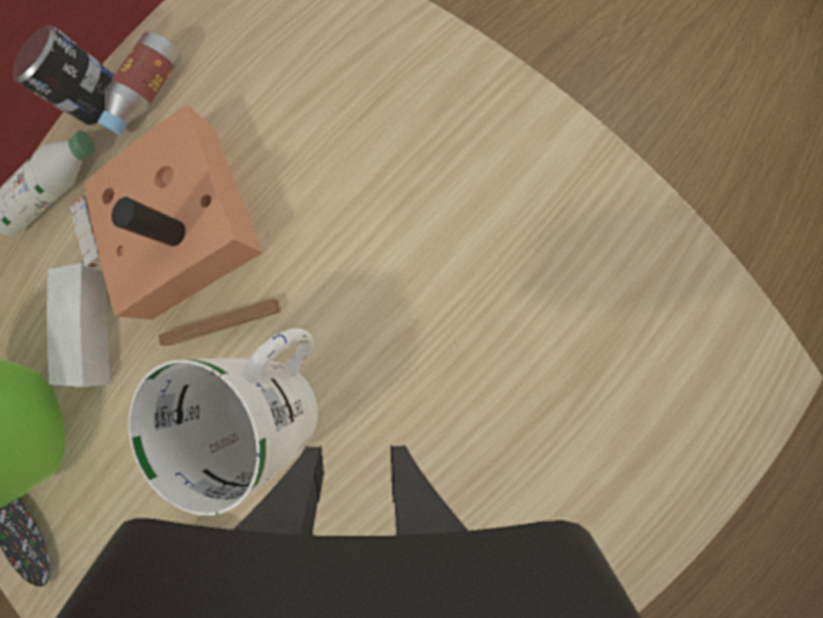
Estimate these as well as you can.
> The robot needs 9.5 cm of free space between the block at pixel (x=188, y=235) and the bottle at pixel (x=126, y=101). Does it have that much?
No
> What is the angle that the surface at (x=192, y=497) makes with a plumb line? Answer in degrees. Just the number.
0
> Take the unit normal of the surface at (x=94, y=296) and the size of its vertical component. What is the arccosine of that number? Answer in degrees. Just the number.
90
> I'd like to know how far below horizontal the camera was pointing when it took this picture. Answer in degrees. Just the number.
84
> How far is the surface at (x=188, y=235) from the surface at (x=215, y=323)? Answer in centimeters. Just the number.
7.5
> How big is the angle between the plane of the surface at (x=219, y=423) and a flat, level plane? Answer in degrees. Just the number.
85
